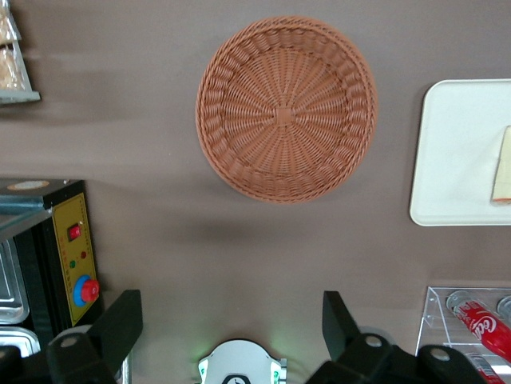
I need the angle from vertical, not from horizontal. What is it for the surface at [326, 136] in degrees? 88 deg
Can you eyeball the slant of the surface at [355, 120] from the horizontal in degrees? 58 deg
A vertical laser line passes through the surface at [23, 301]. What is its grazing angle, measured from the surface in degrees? 72 deg
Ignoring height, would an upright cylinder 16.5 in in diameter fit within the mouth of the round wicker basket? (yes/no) No
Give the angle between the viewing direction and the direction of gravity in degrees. 16 deg
